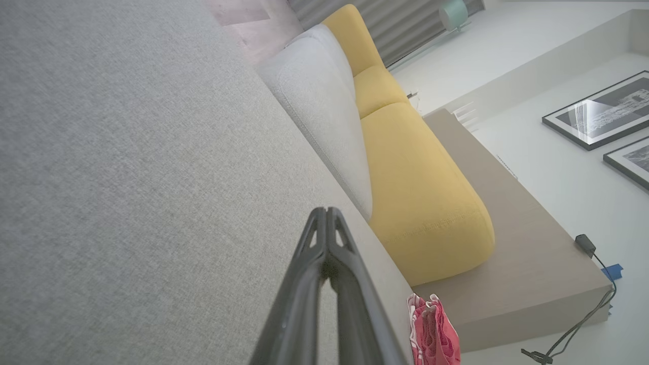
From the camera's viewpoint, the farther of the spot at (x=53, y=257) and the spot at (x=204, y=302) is the spot at (x=204, y=302).
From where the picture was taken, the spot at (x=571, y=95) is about 1570 millimeters away.
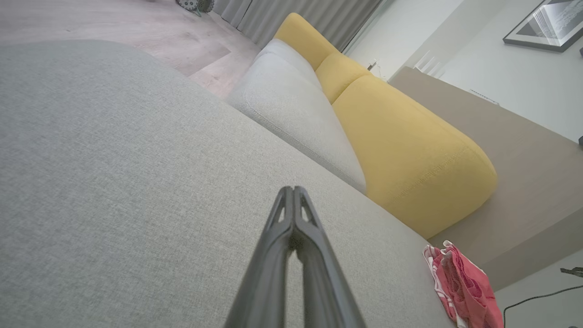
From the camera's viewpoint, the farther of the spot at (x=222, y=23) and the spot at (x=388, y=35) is the spot at (x=222, y=23).
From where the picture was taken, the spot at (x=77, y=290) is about 137 millimeters away.
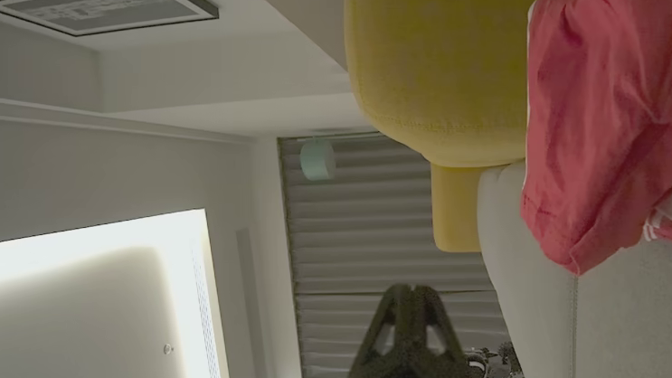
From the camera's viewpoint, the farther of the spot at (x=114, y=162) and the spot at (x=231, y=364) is the spot at (x=231, y=364).
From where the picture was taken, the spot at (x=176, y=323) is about 3170 millimeters away.
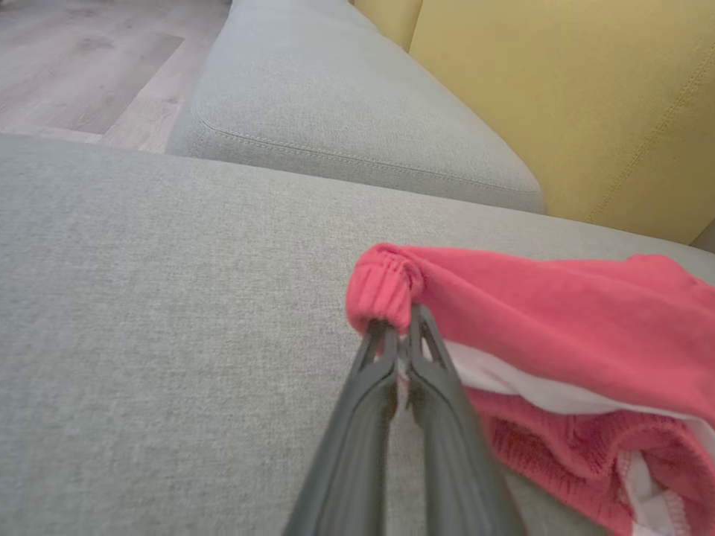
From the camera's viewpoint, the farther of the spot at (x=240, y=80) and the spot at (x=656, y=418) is the spot at (x=240, y=80).
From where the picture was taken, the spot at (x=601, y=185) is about 542 millimeters away.
